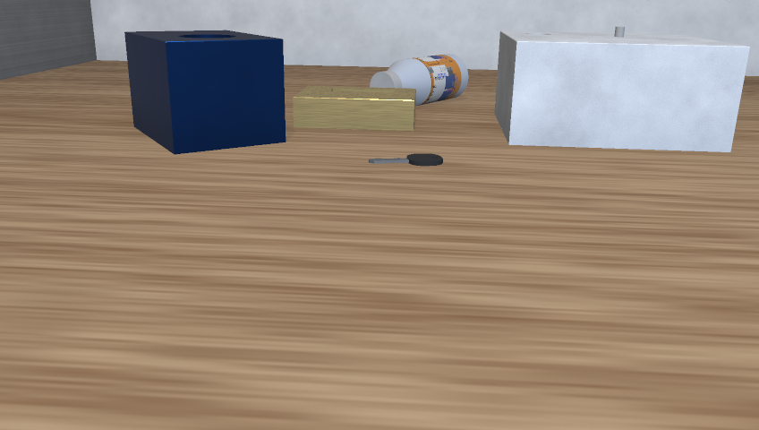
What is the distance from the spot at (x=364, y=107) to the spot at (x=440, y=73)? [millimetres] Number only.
151

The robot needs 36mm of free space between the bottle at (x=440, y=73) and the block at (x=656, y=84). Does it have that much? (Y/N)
Y

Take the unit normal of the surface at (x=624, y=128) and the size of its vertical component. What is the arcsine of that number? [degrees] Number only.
0

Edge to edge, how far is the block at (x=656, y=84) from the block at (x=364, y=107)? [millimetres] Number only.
77

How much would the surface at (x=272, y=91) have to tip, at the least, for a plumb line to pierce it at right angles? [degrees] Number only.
90

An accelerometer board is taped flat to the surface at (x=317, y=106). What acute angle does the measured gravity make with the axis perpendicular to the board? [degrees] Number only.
90

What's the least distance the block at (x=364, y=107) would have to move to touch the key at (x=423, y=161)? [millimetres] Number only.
97

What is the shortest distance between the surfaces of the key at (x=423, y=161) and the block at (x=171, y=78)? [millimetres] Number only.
90

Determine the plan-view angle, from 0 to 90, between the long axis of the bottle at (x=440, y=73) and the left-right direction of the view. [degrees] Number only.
53

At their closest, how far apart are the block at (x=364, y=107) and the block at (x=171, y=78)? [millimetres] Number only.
31

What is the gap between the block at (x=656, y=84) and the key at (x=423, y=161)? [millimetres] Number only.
80

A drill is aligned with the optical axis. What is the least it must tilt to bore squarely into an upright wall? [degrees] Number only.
18

